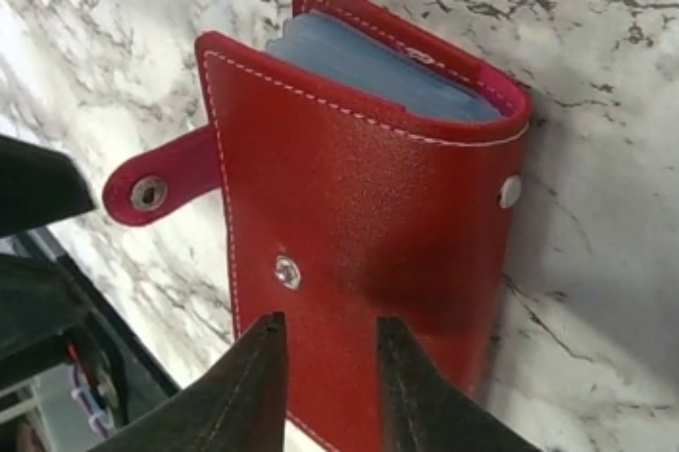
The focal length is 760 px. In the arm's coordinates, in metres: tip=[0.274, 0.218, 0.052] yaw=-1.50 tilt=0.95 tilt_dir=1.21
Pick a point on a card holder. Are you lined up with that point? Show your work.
Card holder: pixel (368, 206)
Going straight down, the gripper lands at: (379, 307)
Gap right in the picture ≈ -0.001 m
Gap up in the picture ≈ 0.024 m
Picture right, in the arm's axes = (cos(yaw), sin(yaw)) = (cos(-1.50), sin(-1.50)) = (0.071, -0.997)
Picture up, in the arm's axes = (-sin(yaw), cos(yaw)) = (0.997, 0.071)
Move = gap right · picture right + gap up · picture up = -0.001 · (0.071, -0.997) + 0.024 · (0.997, 0.071) = (0.024, 0.003) m
Goal = tip + move = (0.274, 0.218) + (0.024, 0.003) = (0.298, 0.221) m
Distance to move = √(0.024² + 0.003²) = 0.024 m
Lined up (within 0.02 m)? 0.024 ≥ 0.02, so no
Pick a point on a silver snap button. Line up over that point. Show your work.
Silver snap button: pixel (287, 274)
Going straight down, the gripper lands at: (379, 307)
Gap right in the picture ≈ -0.029 m
Gap up in the picture ≈ -0.004 m
Picture right, in the arm's axes = (cos(yaw), sin(yaw)) = (cos(-1.50), sin(-1.50)) = (0.071, -0.997)
Picture up, in the arm's axes = (-sin(yaw), cos(yaw)) = (0.997, 0.071)
Move = gap right · picture right + gap up · picture up = -0.029 · (0.071, -0.997) + (-0.004) · (0.997, 0.071) = (-0.006, 0.029) m
Goal = tip + move = (0.274, 0.218) + (-0.006, 0.029) = (0.268, 0.247) m
Distance to move = √((-0.006)² + 0.029²) = 0.030 m
Already lined up (within 0.02 m)? 0.030 ≥ 0.02, so no
